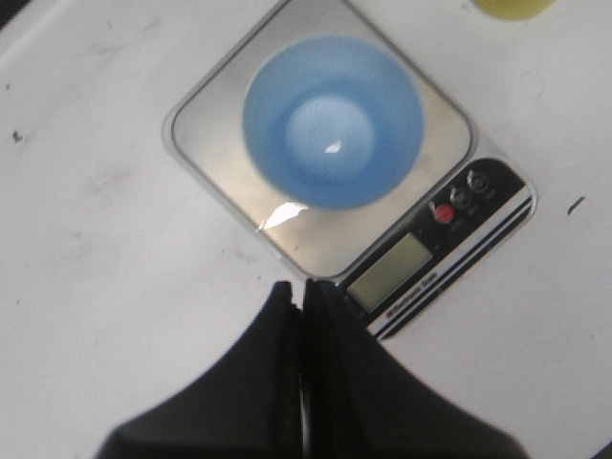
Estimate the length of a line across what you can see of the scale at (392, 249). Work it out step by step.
Actual size ≈ 19.4 cm
Edge pixels: (234, 48), (460, 274)
Size in pixels = √((460 − 234)² + (274 − 48)²) = 320 px
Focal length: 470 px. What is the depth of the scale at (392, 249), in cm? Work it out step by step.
Distance from the camera = focal length × actual size / size in pixels = 470 × 19.4 / 320 = 28.5 cm
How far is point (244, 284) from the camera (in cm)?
32.0
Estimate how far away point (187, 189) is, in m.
0.320
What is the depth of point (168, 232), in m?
0.321
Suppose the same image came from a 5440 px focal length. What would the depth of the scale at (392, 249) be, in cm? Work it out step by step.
Distance from the camera = focal length × actual size / size in pixels = 5440 × 19.4 / 320 = 329.8 cm
